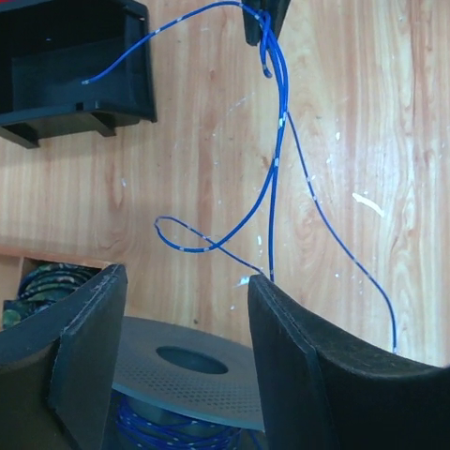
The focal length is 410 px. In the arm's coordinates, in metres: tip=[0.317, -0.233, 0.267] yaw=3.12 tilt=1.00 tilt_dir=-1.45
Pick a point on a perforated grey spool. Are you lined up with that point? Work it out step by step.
Perforated grey spool: at (215, 397)
Spot straight below the gripper: (247, 278)
Gap right in the picture: about -0.003 m
Gap up in the picture: about -0.066 m
Picture right, in the arm's axes = (cos(yaw), sin(yaw)) = (cos(3.12), sin(3.12)) = (-1.000, 0.022)
Picture up, in the arm's axes = (-sin(yaw), cos(yaw)) = (-0.022, -1.000)
Move = gap right * picture right + gap up * picture up = -0.003 * (-1.000, 0.022) + (-0.066) * (-0.022, -1.000) = (0.004, 0.066) m
Target = tip + move = (0.317, -0.233) + (0.004, 0.066) = (0.321, -0.167) m
Distance to move = sqrt(0.004^2 + 0.066^2) = 0.066 m
Lined up (within 0.02 m)? 0.066 >= 0.02, so no
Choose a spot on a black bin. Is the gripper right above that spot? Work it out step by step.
Black bin: at (36, 44)
Spot straight below the gripper: (247, 278)
Gap right in the picture: about -0.224 m
Gap up in the picture: about 0.247 m
Picture right, in the arm's axes = (cos(yaw), sin(yaw)) = (cos(3.12), sin(3.12)) = (-1.000, 0.022)
Picture up, in the arm's axes = (-sin(yaw), cos(yaw)) = (-0.022, -1.000)
Move = gap right * picture right + gap up * picture up = -0.224 * (-1.000, 0.022) + 0.247 * (-0.022, -1.000) = (0.219, -0.252) m
Target = tip + move = (0.317, -0.233) + (0.219, -0.252) = (0.536, -0.485) m
Distance to move = sqrt(0.219^2 + (-0.252)^2) = 0.334 m
Lined up (within 0.02 m)? 0.334 >= 0.02, so no
